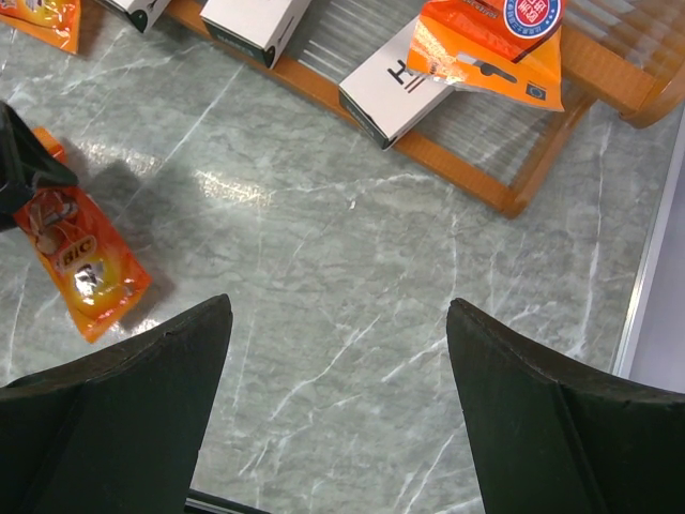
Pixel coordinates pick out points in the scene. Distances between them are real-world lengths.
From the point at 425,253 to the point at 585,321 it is 0.156 m.
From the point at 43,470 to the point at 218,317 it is 0.074 m.
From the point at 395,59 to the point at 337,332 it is 0.227 m.
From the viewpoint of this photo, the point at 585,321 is 0.372 m away.
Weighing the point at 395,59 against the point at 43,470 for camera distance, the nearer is the point at 43,470.
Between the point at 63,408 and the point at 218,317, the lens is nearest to the point at 63,408.
